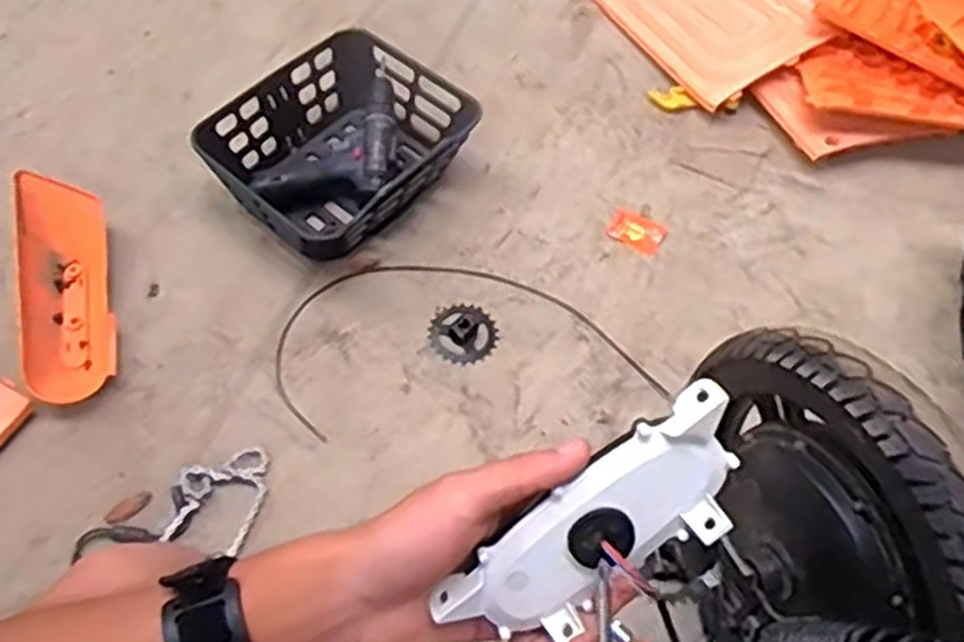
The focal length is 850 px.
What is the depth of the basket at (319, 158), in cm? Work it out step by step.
Edge pixels: (246, 211), (419, 62)
Actual size ≈ 31.5 cm
Apparent size = √((419 - 246)² + (211 - 62)²) = 228 px
Depth = focal length × actual size / apparent size = 850 × 31.5 / 228 = 117.4 cm
